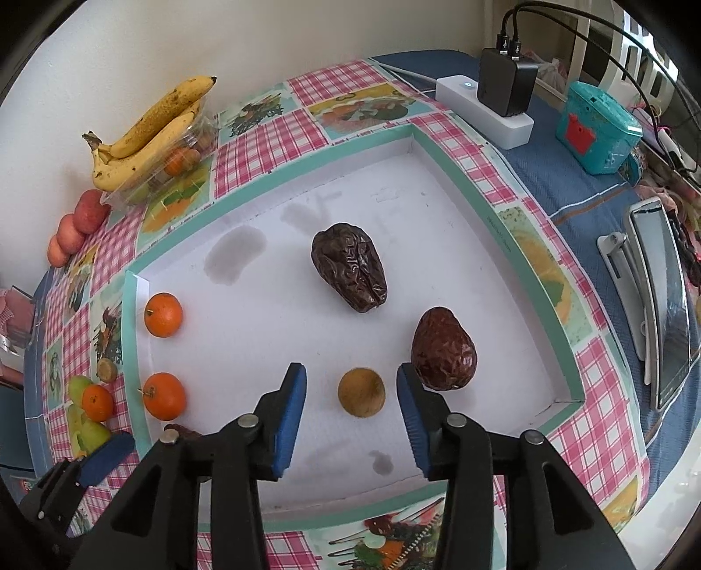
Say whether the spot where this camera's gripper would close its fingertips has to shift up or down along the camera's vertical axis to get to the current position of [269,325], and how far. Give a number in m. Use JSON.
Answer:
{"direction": "up", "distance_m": 0.020}

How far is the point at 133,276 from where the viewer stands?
0.200 meters

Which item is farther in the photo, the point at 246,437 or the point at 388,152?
the point at 388,152

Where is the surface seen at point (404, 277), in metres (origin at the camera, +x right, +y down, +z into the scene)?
(0.035, -0.015, 0.171)

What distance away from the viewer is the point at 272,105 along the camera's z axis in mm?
296

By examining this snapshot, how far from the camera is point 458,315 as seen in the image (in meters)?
0.156

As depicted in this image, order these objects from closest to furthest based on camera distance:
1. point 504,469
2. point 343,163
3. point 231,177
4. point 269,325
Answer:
point 504,469, point 269,325, point 343,163, point 231,177

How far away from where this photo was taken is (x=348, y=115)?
0.785 feet

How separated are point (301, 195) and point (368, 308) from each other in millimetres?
118

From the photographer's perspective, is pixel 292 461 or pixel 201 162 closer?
pixel 292 461

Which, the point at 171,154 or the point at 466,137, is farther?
the point at 171,154

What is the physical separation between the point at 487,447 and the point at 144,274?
0.956ft

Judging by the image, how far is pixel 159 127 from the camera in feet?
0.757

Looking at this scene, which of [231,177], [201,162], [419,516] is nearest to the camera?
[419,516]

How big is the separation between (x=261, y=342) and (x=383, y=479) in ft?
0.387

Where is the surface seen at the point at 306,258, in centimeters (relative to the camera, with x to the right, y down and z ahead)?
(-3.0, -3.1, 18.8)

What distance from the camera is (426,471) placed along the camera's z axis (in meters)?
0.065

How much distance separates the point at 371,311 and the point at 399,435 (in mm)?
77

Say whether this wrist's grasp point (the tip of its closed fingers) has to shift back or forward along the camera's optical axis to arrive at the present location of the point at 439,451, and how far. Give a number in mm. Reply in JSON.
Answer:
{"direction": "back", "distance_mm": 61}

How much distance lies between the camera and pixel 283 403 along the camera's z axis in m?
0.087

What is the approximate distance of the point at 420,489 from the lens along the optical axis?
4.42 inches

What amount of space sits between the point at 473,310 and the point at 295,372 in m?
0.114

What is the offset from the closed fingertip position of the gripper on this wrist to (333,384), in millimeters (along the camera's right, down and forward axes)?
(-11, 14, 28)

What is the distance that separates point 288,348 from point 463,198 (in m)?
0.158

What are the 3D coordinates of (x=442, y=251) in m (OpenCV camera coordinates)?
(0.063, -0.034, 0.172)

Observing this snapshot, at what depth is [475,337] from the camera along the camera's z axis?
15.0 cm

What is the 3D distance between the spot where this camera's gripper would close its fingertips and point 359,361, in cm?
3.0
